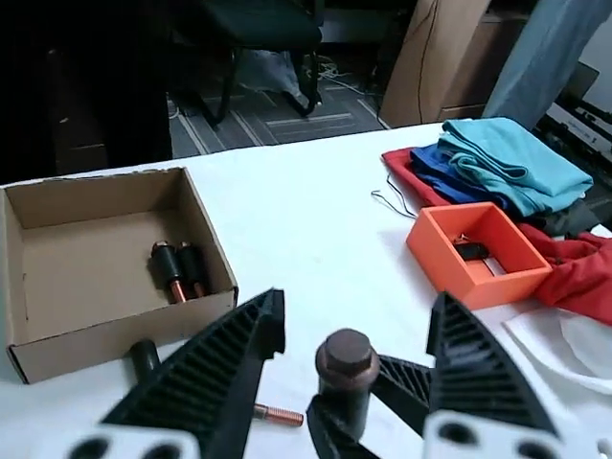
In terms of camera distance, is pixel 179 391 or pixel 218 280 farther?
pixel 218 280

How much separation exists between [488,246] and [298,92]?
5.138 feet

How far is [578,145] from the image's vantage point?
2035 millimetres

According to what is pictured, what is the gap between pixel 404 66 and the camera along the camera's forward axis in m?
1.816

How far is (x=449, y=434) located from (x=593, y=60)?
2.537 metres

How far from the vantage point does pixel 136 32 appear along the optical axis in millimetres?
769

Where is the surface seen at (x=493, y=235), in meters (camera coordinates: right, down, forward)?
(0.211, 0.006, 0.486)

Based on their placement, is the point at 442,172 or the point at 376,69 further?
the point at 376,69

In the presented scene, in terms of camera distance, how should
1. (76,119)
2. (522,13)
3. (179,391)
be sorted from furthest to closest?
(522,13)
(76,119)
(179,391)

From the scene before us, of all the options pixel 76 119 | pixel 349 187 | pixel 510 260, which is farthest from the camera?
pixel 76 119

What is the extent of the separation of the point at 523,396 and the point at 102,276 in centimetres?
35.6

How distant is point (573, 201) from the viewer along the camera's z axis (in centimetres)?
52.0

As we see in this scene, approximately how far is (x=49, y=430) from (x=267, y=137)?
1.456m

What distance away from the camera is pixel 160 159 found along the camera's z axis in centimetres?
99.9

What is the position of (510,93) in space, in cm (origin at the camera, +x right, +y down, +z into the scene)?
(74.7, -49.8, 159.0)

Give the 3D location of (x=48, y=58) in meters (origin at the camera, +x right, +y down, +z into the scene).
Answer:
(-0.479, -0.317, 0.805)

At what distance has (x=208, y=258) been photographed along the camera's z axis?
37.3cm

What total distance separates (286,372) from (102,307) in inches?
6.18

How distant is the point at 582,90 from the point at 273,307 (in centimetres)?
244.2

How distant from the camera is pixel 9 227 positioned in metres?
0.336

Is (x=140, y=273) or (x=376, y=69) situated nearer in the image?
(x=140, y=273)

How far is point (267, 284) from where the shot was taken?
0.401 meters

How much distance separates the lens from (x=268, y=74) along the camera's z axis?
1921 millimetres
